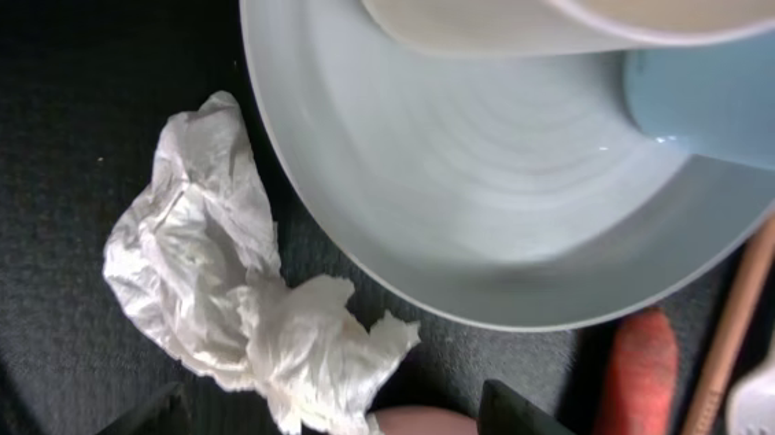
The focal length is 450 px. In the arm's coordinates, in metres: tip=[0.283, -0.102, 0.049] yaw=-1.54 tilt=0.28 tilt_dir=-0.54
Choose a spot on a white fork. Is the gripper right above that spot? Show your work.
White fork: at (752, 397)
Spot straight below the gripper: (325, 376)
Offset right in the picture ~ 0.185 m
Offset up in the picture ~ -0.046 m
Picture right, in the arm's axes = (cos(yaw), sin(yaw)) = (cos(-1.54), sin(-1.54)) = (0.031, -1.000)
Picture up, in the arm's axes = (-sin(yaw), cos(yaw)) = (1.000, 0.031)
Move = offset right * picture right + offset up * picture up = 0.185 * (0.031, -1.000) + (-0.046) * (1.000, 0.031) = (-0.040, -0.186) m
Target = tip + move = (0.283, -0.102) + (-0.040, -0.186) = (0.243, -0.288) m
Distance to move = sqrt((-0.040)**2 + (-0.186)**2) = 0.190 m
Lined up (within 0.02 m)? 0.190 >= 0.02, so no
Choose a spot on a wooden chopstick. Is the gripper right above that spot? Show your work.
Wooden chopstick: at (755, 266)
Spot straight below the gripper: (325, 376)
Offset right in the picture ~ 0.173 m
Offset up in the picture ~ 0.011 m
Picture right, in the arm's axes = (cos(yaw), sin(yaw)) = (cos(-1.54), sin(-1.54)) = (0.031, -1.000)
Picture up, in the arm's axes = (-sin(yaw), cos(yaw)) = (1.000, 0.031)
Move = offset right * picture right + offset up * picture up = 0.173 * (0.031, -1.000) + 0.011 * (1.000, 0.031) = (0.016, -0.173) m
Target = tip + move = (0.283, -0.102) + (0.016, -0.173) = (0.299, -0.275) m
Distance to move = sqrt(0.016**2 + (-0.173)**2) = 0.174 m
Lined up (within 0.02 m)? 0.174 >= 0.02, so no
